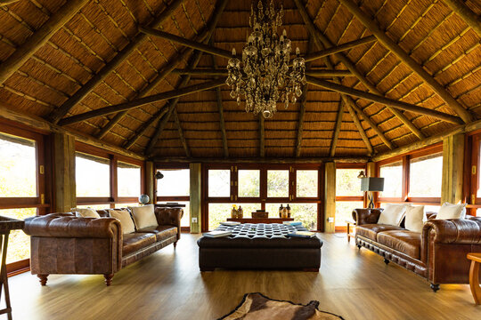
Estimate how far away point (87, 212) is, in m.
3.612
